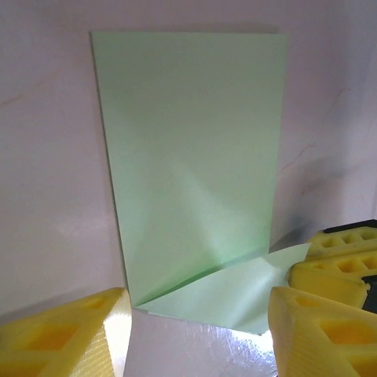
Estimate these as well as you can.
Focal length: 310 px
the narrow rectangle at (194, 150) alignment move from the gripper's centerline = left 2 millimetres and up 31 millimetres
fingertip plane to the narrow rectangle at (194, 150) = 51 millimetres
